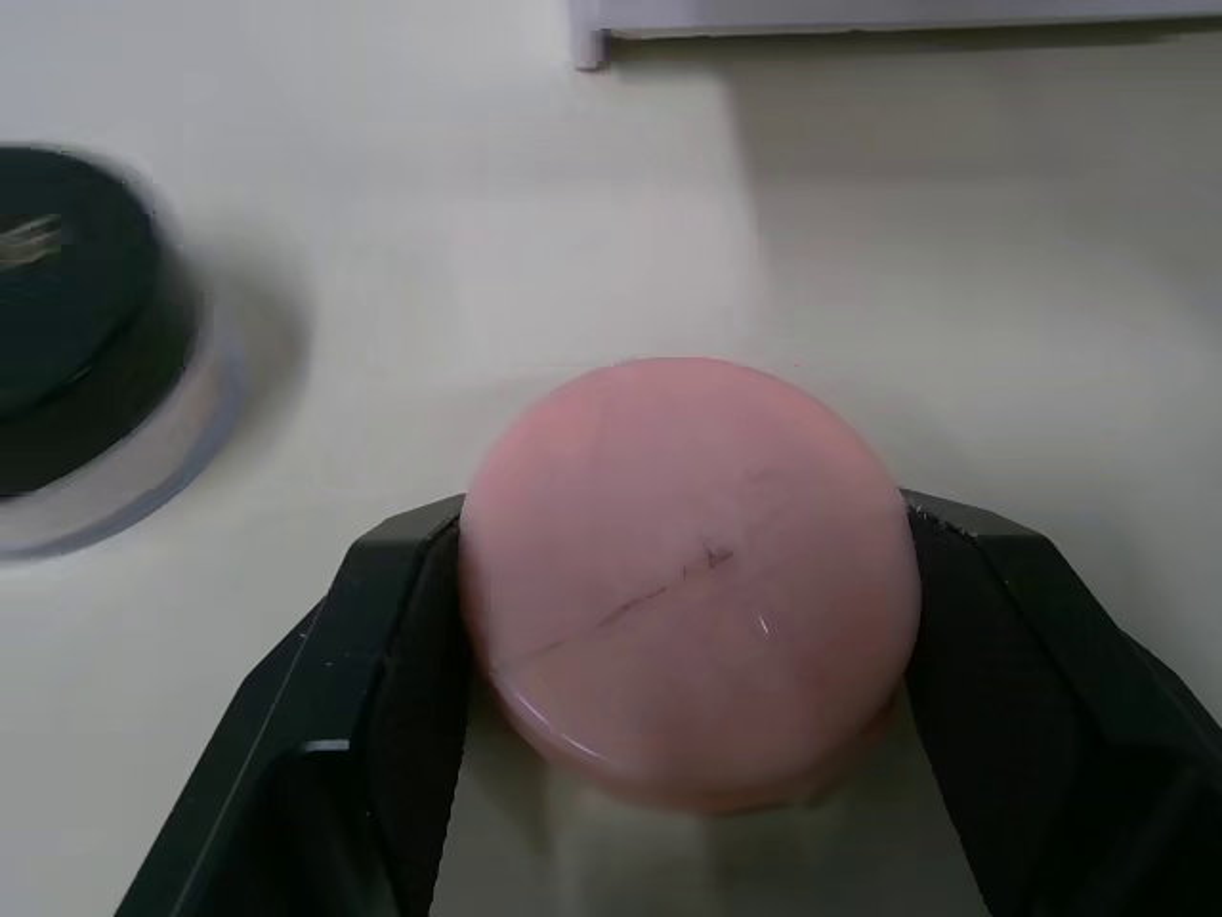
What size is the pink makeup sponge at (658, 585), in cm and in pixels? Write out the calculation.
Real size: about 5.0 cm
Edges: (463, 585), (917, 585)
Size in pixels = 917 - 463 = 454 px
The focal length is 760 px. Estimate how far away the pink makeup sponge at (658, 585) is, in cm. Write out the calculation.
Depth = focal length * real size / size in pixels = 760 * 5.0 / 454 = 8.4 cm
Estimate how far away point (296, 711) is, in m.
0.062
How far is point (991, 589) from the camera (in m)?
0.070
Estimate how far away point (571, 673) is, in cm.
7.8
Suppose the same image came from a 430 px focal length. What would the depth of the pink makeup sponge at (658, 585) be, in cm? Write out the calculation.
Depth = focal length * real size / size in pixels = 430 * 5.0 / 454 = 4.7 cm
